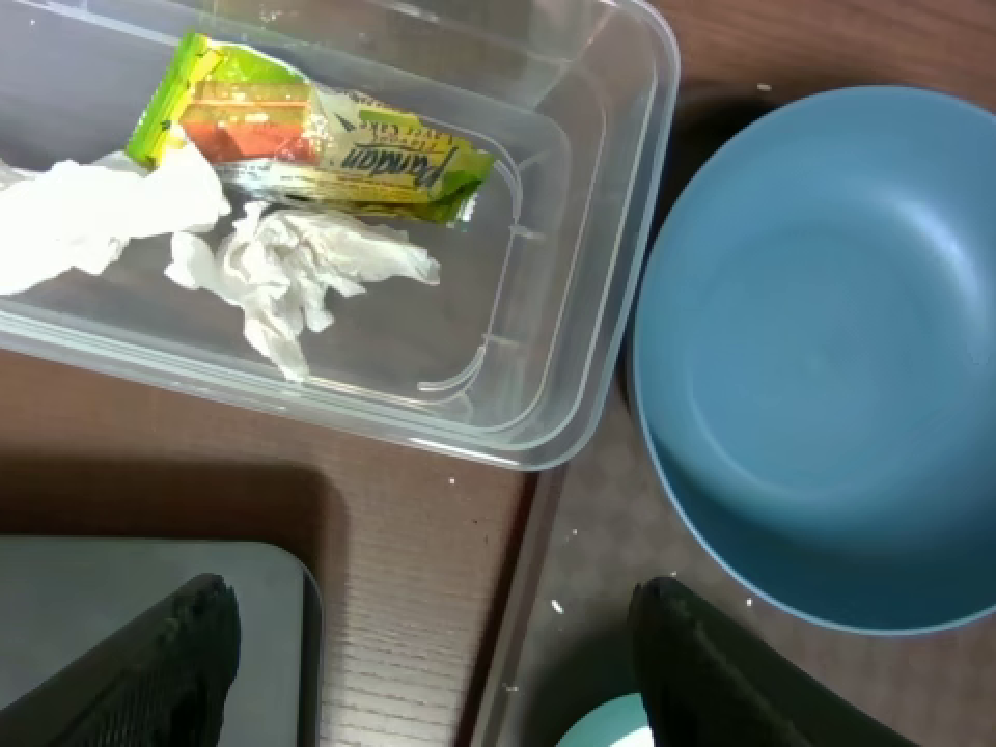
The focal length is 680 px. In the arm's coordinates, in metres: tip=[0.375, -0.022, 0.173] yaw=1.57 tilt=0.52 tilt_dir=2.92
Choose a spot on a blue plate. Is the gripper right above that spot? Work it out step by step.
Blue plate: pixel (864, 341)
Going straight down, the gripper lands at: (373, 478)
Gap right in the image ≈ 0.215 m
Gap up in the image ≈ 0.060 m
Image right, in the arm's axes = (cos(yaw), sin(yaw)) = (cos(1.57), sin(1.57)) = (0.001, 1.000)
Image up, in the arm's axes = (-sin(yaw), cos(yaw)) = (-1.000, 0.001)
Move = gap right × image right + gap up × image up = 0.215 × (0.001, 1.000) + 0.060 × (-1.000, 0.001) = (-0.060, 0.215) m
New position = tip + move = (0.375, -0.022) + (-0.060, 0.215) = (0.315, 0.193) m
Length of the move = √((-0.060)² + 0.215²) = 0.223 m
Lined up (within 0.02 m)? 0.223 ≥ 0.02, so no
